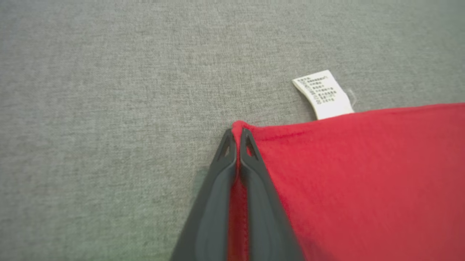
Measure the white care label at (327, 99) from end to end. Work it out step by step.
True size: about 3.0 cm
Edge pixels: (310, 74), (337, 115)
Size in pixels = sqrt((337 - 310)^2 + (115 - 74)^2) = 49 px
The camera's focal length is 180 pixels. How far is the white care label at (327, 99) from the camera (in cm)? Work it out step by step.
Depth = focal length * true size / size in pixels = 180 * 3.0 / 49 = 11.0 cm
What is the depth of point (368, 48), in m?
0.12
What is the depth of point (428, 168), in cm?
9.3
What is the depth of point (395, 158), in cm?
9.4
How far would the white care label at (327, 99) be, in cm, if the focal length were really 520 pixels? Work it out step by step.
Depth = focal length * true size / size in pixels = 520 * 3.0 / 49 = 31.8 cm
